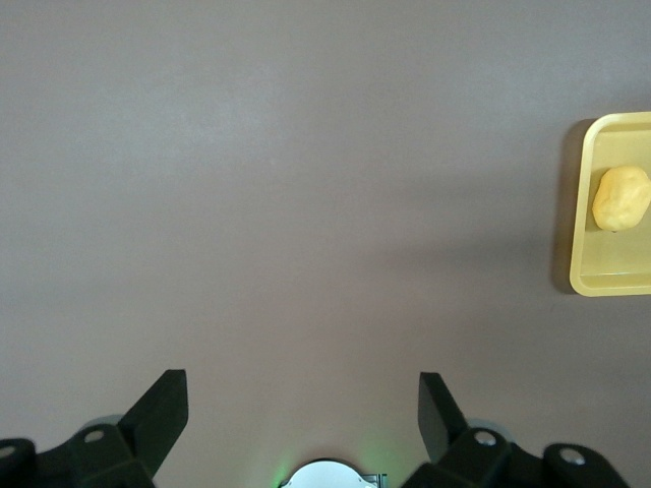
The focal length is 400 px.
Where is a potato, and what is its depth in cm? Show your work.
Position in the image: (620, 197)
Opposite edges: (621, 166), (621, 230)
Size in pixels = 230 − 166 = 64 px
Physical size ≈ 8.9 cm
Distance from the camera = focal length × physical size / size in pixels = 400 × 8.9 / 64 = 55.6 cm
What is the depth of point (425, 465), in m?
0.088
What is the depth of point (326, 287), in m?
0.614
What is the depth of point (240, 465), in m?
0.690
